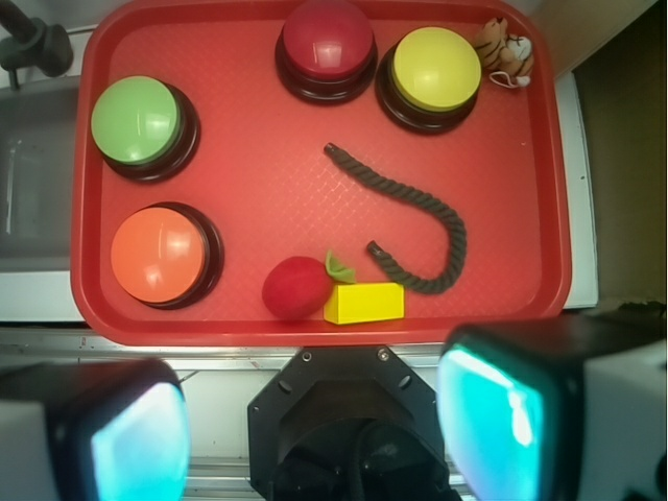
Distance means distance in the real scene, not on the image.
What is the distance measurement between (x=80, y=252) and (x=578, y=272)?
425 mm

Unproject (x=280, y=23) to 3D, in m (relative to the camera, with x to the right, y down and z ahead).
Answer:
(-0.033, -0.208, 0.299)

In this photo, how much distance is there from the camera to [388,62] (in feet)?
0.884

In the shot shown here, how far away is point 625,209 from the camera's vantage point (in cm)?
26.6

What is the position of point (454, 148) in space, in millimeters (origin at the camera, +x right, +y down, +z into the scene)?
(118, -91, 290)

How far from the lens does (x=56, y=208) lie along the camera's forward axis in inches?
11.41

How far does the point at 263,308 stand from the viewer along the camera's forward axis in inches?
10.97

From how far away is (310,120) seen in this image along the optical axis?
0.290 meters

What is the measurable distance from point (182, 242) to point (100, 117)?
12.1 cm

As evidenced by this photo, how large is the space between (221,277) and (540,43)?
345mm

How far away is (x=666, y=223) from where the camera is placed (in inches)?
8.97

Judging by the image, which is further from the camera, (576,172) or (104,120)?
(576,172)

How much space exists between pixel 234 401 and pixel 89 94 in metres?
0.288

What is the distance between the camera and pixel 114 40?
29.1 centimetres

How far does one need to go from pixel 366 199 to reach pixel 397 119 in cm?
7.2

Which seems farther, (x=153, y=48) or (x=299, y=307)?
(x=153, y=48)

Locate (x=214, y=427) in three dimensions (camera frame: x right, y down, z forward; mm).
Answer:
(-85, 143, 281)

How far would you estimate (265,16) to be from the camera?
0.972ft

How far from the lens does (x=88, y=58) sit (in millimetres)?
281

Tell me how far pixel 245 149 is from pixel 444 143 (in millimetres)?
168
